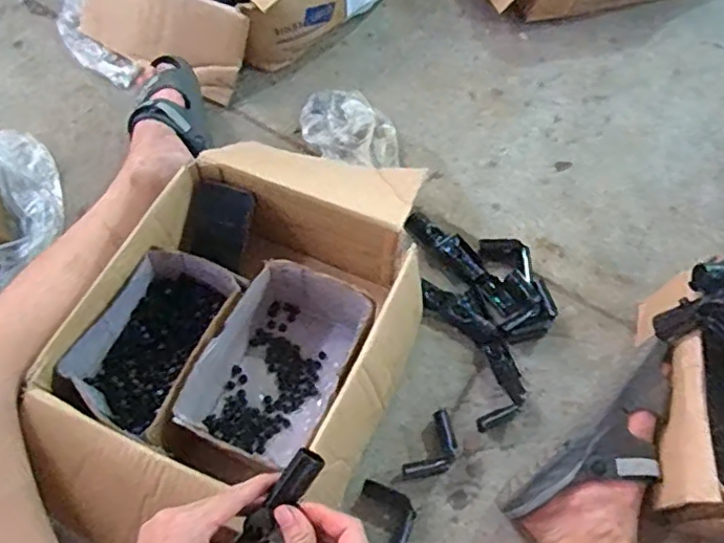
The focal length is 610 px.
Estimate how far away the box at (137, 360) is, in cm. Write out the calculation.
Opposite edges: (188, 253), (102, 423)
Physical size ≈ 22.0 cm
Size in the image = √((188 - 102)² + (423 - 253)²) = 191 px
Distance = focal length × physical size / size in the image = 610 × 22.0 / 191 = 70.3 cm
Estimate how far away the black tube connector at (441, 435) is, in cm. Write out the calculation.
Opposite edges: (445, 409), (404, 479)
Physical size ≈ 9.3 cm
Size in the image = √((445 - 404)² + (479 - 409)²) = 81 px
Distance = focal length × physical size / size in the image = 610 × 9.3 / 81 = 70.0 cm
